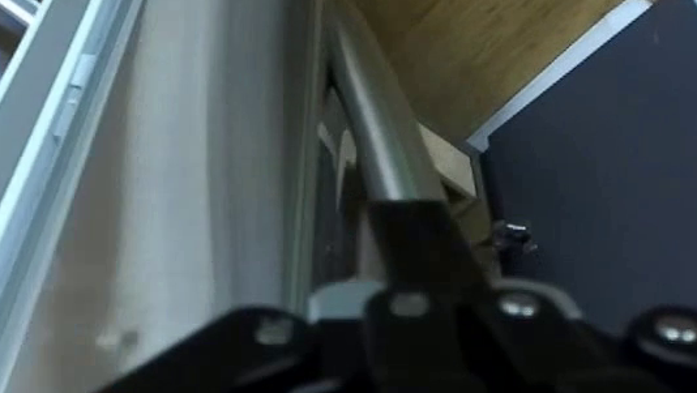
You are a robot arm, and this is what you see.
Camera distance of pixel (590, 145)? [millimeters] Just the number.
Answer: 1315
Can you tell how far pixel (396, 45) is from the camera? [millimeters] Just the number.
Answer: 1481
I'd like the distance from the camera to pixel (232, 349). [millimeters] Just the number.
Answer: 118
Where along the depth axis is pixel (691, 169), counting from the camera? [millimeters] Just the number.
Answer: 1157
